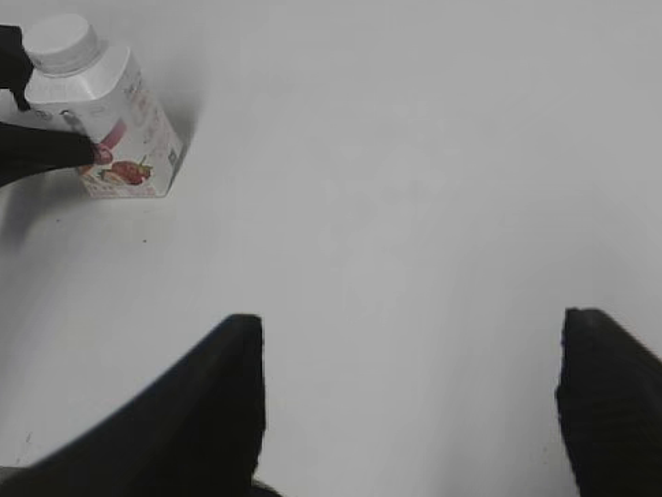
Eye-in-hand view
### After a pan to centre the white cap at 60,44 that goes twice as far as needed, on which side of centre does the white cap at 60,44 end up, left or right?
right

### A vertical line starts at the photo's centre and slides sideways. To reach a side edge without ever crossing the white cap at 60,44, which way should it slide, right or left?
right

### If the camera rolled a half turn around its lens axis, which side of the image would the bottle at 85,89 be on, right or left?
right

